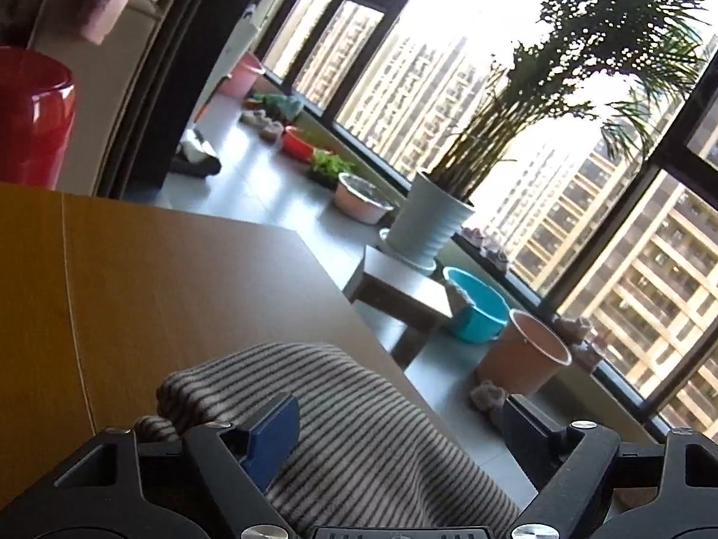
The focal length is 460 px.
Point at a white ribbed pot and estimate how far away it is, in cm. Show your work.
Position in the image: (429, 217)
Opposite edges: (400, 210), (447, 242)
Apparent size = √((447 − 400)² + (242 − 210)²) = 57 px
True size ≈ 25.6 cm
Depth = focal length × true size ÷ apparent size = 460 × 25.6 ÷ 57 = 206.6 cm
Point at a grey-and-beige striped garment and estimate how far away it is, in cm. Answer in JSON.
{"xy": [368, 461], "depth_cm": 17.9}
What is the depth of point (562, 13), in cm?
176.4
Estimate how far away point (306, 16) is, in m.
3.31
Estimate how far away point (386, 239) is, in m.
2.15
